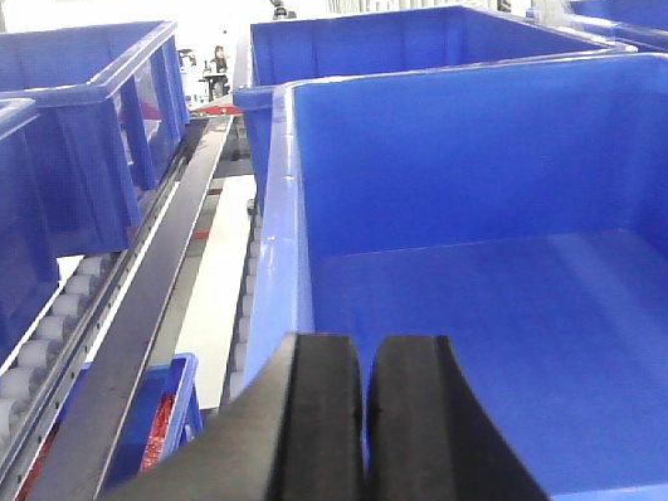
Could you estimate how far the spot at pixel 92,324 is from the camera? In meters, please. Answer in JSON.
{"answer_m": 0.553}
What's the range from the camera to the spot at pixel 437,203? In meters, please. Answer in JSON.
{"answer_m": 0.551}
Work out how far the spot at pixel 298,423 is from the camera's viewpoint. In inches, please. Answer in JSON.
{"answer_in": 3.6}
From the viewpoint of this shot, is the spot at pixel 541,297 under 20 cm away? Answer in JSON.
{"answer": false}
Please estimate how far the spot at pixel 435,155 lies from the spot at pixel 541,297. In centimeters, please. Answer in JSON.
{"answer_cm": 14.7}
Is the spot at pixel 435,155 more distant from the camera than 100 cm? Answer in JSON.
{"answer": false}
